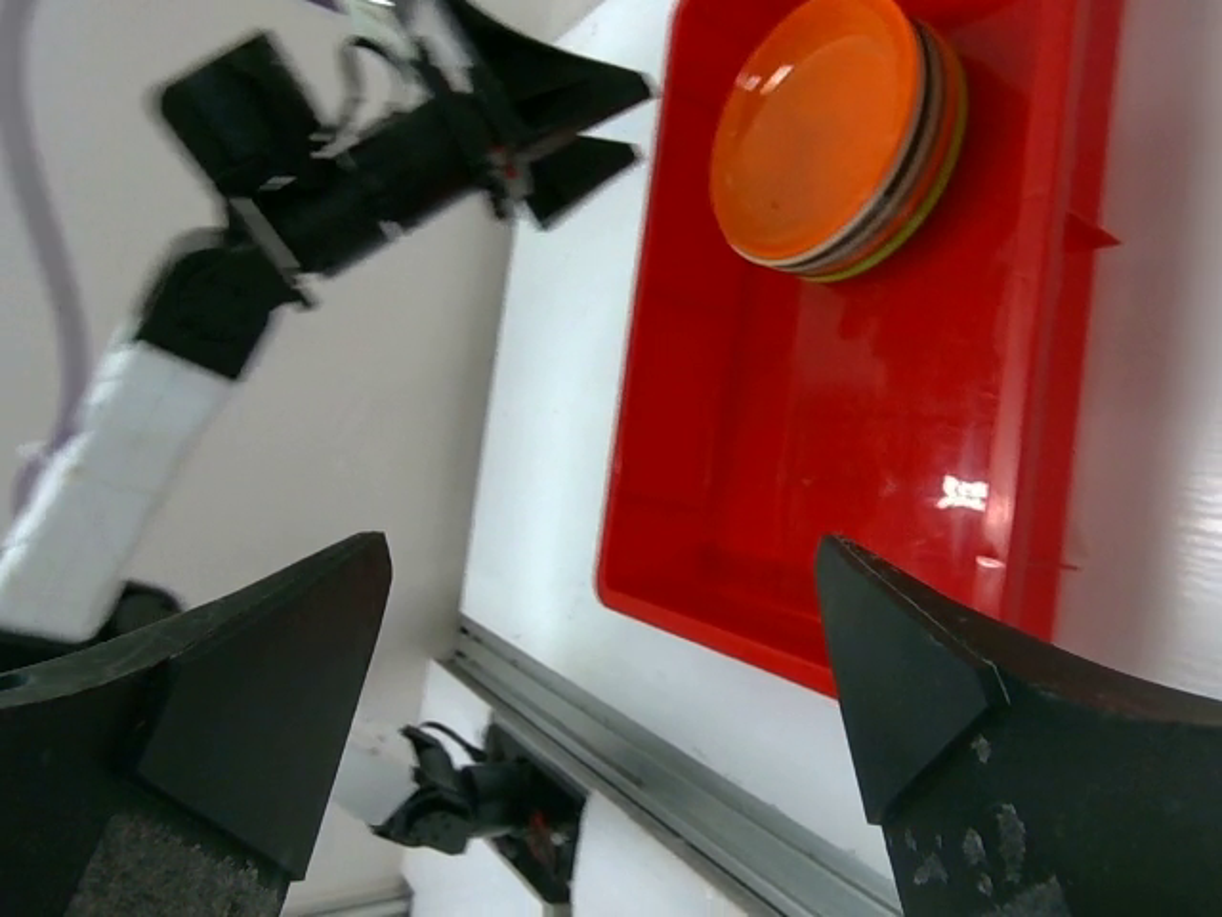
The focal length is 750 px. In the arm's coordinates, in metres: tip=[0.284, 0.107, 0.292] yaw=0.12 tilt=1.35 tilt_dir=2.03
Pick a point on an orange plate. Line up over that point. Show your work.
Orange plate: pixel (816, 125)
Spot straight below the gripper: (1181, 618)
Error right in the image ≈ -0.111 m
Error up in the image ≈ 0.286 m
Image right, in the arm's axes = (cos(yaw), sin(yaw)) = (cos(0.12), sin(0.12)) = (0.993, 0.120)
Image up, in the arm's axes = (-sin(yaw), cos(yaw)) = (-0.120, 0.993)
Move = error right · image right + error up · image up = -0.111 · (0.993, 0.120) + 0.286 · (-0.120, 0.993) = (-0.145, 0.271) m
Goal = tip + move = (0.284, 0.107) + (-0.145, 0.271) = (0.139, 0.378) m
Length of the move = √((-0.145)² + 0.271²) = 0.307 m
Already lined up (within 0.02 m)? 0.307 ≥ 0.02, so no
